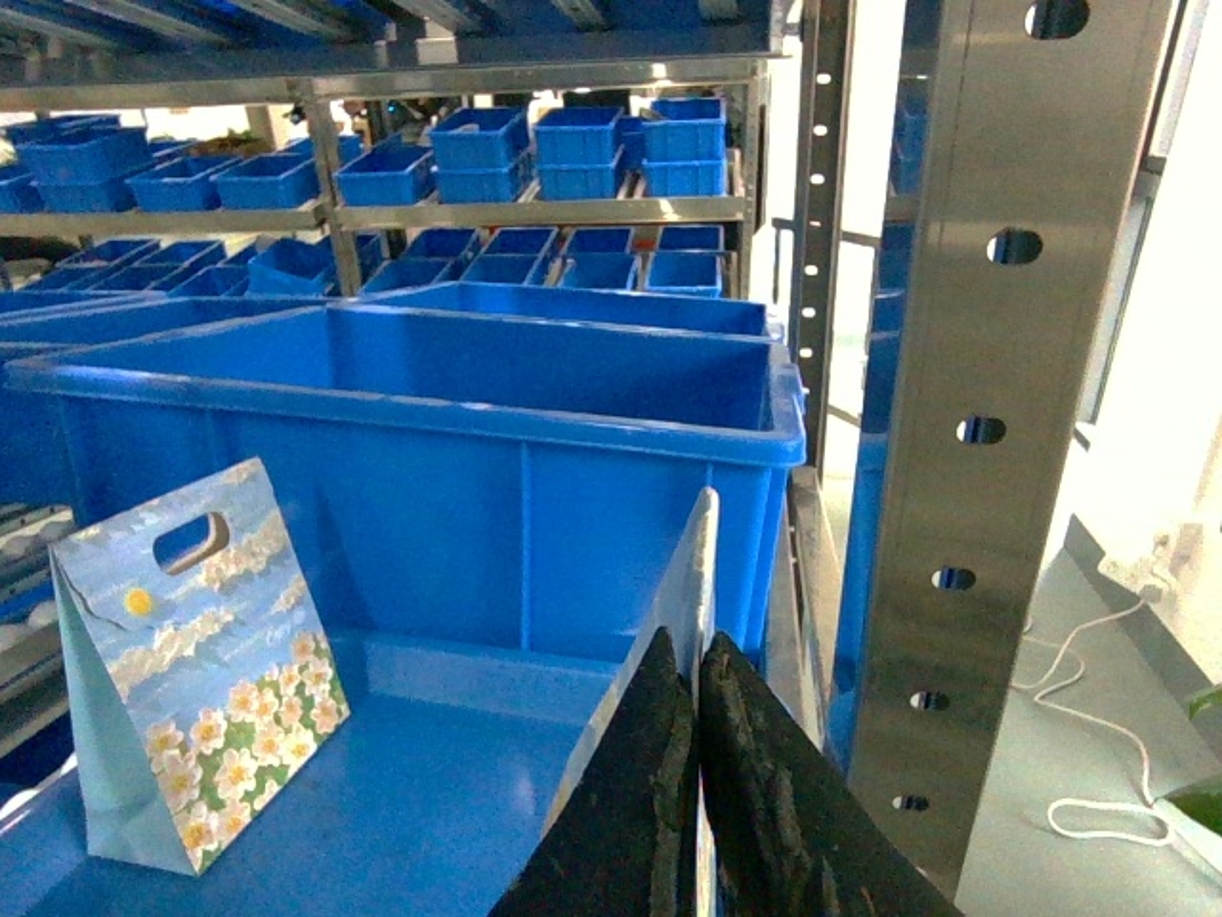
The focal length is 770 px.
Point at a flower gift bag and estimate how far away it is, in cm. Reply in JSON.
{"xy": [205, 692], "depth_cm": 34.3}
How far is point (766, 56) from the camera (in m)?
0.873
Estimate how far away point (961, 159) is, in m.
0.181
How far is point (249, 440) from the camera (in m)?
0.436
